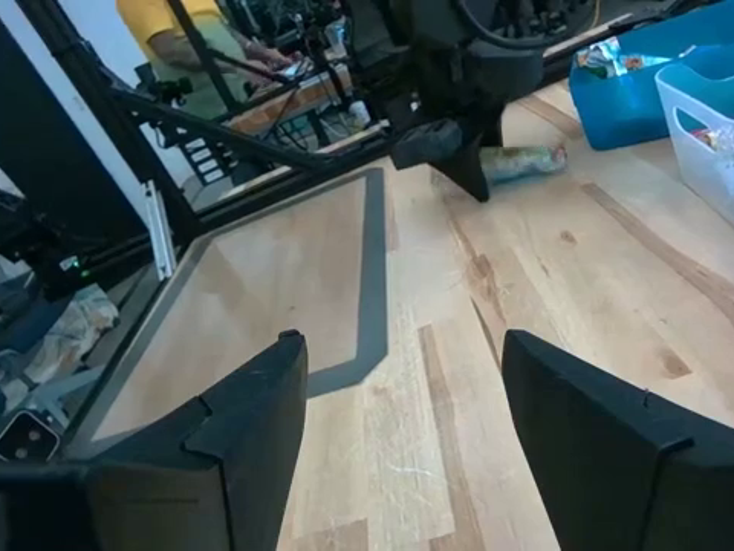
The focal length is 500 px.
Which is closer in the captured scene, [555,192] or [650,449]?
[650,449]

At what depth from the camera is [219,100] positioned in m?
1.956

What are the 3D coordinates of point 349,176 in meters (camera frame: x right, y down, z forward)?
(-0.025, -0.141, 0.715)

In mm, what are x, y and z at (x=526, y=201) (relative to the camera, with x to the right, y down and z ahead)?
(143, -66, 444)

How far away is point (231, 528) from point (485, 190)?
0.428 metres

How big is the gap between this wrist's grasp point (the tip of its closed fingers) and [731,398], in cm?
19.3

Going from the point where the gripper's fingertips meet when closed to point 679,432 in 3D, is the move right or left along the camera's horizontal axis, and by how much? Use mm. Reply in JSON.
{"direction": "right", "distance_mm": 29}

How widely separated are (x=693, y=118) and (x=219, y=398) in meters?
0.364

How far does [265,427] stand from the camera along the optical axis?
74 millimetres

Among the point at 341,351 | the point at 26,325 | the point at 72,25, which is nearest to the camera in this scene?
the point at 341,351

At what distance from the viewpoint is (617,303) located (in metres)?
0.298

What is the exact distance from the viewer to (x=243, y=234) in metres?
0.696

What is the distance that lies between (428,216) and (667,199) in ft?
0.692

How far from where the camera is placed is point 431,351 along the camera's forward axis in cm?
33.4

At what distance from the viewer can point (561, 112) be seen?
22.73 inches

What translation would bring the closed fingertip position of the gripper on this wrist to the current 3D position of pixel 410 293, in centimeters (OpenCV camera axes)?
(2.3, -0.4, 29.2)

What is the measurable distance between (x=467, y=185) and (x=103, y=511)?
1.469 feet

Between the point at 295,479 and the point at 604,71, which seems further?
the point at 604,71

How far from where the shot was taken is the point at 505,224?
427mm

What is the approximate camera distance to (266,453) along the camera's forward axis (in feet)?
0.249

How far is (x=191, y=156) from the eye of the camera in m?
1.833

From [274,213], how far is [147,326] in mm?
239

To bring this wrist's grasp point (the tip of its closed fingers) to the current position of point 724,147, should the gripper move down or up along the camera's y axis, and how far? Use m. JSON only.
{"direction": "up", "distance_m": 0.092}

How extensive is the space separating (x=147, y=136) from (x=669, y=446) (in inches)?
30.90

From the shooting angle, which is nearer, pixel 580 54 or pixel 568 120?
pixel 580 54

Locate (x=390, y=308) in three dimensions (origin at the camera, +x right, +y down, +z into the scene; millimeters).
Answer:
(19, 26, 397)

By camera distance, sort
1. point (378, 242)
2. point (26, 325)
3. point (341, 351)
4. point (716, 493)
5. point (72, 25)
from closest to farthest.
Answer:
point (716, 493), point (341, 351), point (378, 242), point (72, 25), point (26, 325)
